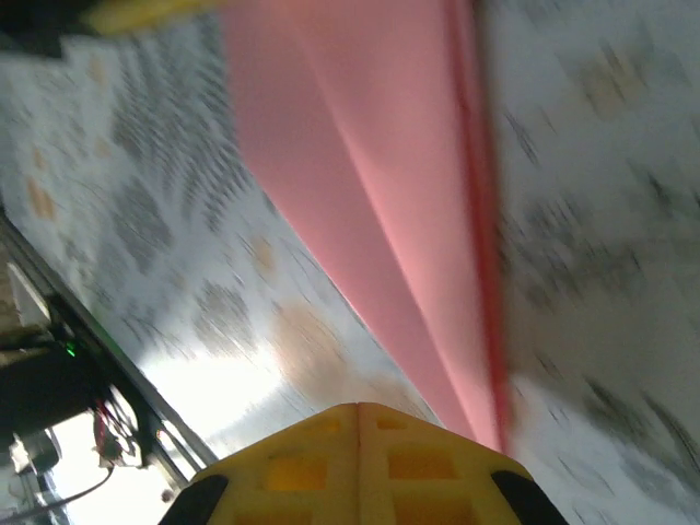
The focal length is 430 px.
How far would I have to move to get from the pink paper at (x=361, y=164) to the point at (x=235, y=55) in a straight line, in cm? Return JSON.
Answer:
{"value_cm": 6.5}
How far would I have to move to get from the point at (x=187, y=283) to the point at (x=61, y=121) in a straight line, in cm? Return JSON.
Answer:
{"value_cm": 16.7}
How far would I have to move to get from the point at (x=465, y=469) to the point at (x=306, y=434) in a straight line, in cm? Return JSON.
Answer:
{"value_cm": 2.8}
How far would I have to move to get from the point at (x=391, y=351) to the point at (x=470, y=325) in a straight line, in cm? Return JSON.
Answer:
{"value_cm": 3.0}
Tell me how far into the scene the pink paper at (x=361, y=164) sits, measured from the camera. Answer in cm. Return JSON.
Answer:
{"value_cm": 11.9}
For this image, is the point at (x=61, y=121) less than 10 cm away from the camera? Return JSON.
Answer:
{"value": false}
